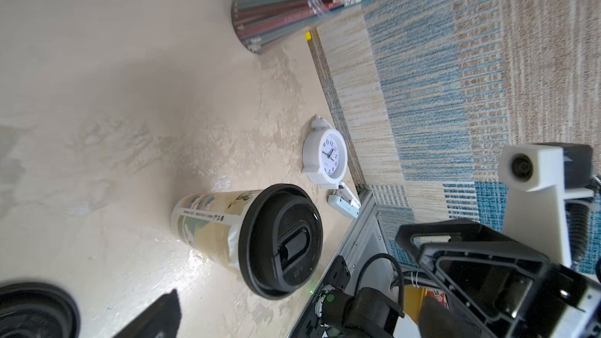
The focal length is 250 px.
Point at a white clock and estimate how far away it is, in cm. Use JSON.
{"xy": [325, 147], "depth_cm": 50.0}
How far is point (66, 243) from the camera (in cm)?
23.6
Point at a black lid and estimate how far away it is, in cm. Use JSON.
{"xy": [280, 232], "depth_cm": 19.3}
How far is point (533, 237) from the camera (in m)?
0.19
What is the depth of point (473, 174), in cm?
51.8
